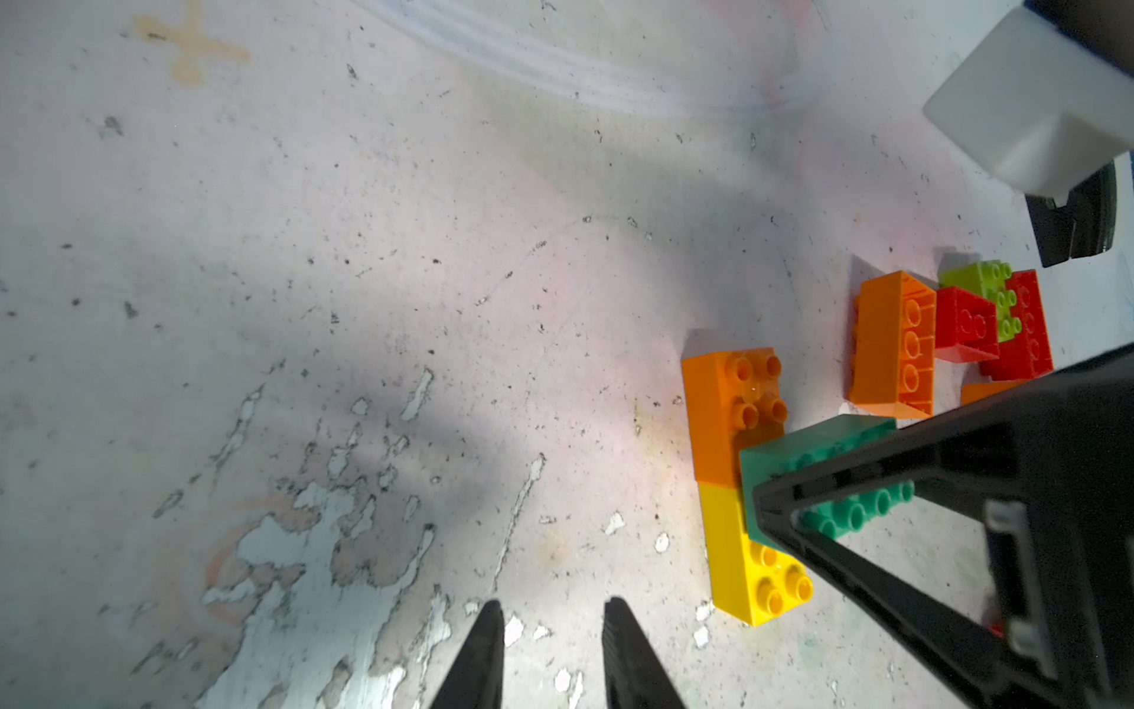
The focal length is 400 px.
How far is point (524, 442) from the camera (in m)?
0.136
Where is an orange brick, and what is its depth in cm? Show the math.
Pixel: (734, 405)
Endpoints: (689, 425), (787, 413)
Span in pixels = √((787 - 689)² + (425 - 413)²) = 99 px
Physical span ≈ 3.7 cm
Depth = focal length × physical span / span in pixels = 400 × 3.7 / 99 = 14.9 cm
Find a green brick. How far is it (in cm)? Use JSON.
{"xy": [982, 276], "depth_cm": 23.7}
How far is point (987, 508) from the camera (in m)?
0.073
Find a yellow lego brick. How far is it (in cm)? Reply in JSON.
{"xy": [762, 584], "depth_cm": 14.9}
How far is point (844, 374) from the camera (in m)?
0.208
